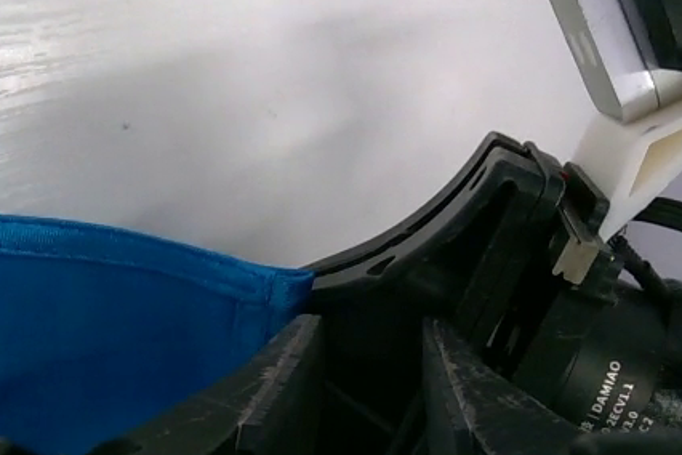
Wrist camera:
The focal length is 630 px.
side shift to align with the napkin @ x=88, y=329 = 7cm to the left
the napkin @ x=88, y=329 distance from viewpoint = 15cm
